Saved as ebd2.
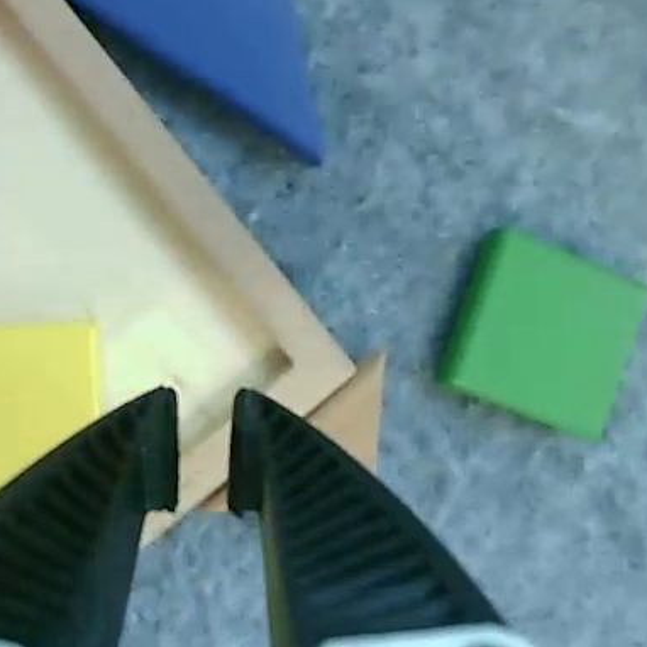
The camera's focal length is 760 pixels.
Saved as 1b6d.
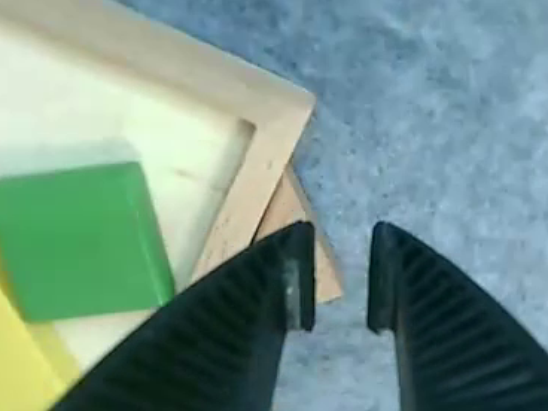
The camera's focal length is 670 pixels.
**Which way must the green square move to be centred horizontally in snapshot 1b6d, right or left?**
Right.

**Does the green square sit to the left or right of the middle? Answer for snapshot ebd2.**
Right.

